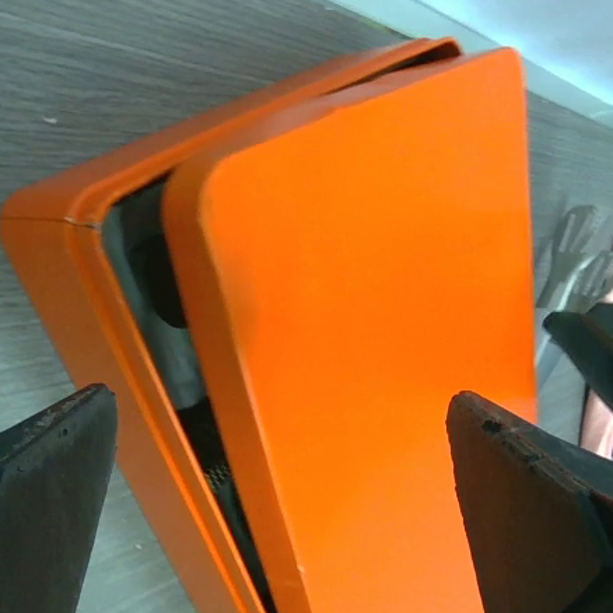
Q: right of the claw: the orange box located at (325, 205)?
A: Yes
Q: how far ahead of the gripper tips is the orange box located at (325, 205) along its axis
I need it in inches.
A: 2.5 in
